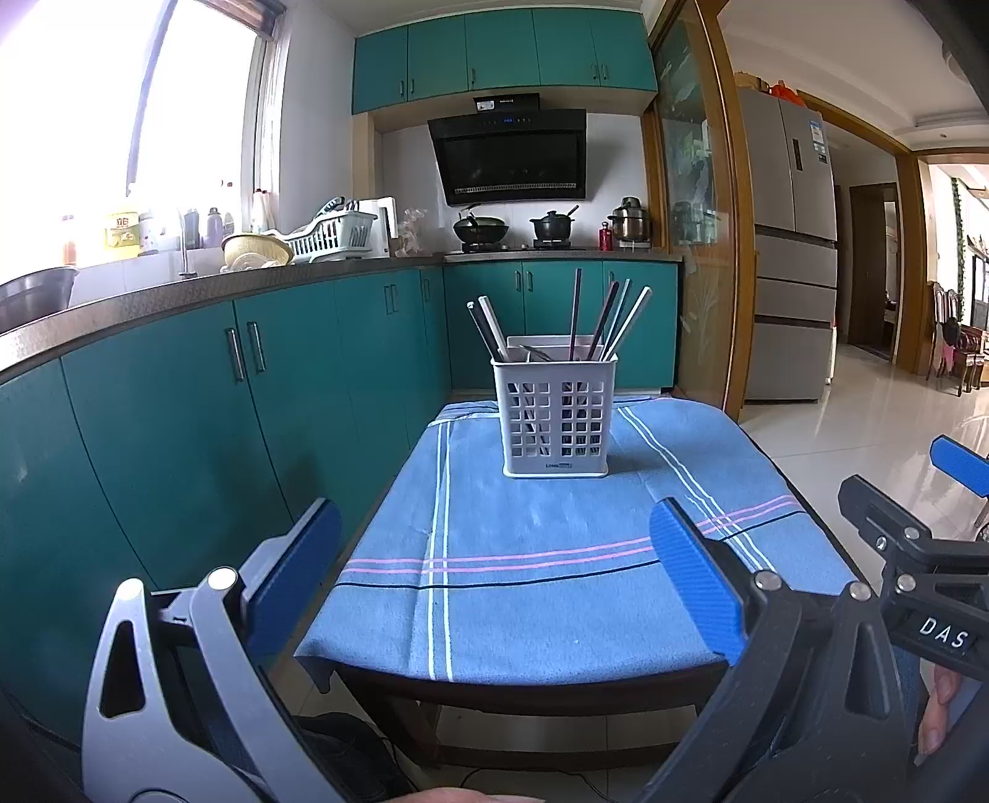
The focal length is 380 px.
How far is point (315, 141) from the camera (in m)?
1.466
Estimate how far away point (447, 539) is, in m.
0.377
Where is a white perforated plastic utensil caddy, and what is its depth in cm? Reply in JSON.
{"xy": [554, 408], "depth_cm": 44.7}
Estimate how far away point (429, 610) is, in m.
0.285
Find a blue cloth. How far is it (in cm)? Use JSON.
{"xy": [479, 575], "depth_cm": 32.5}
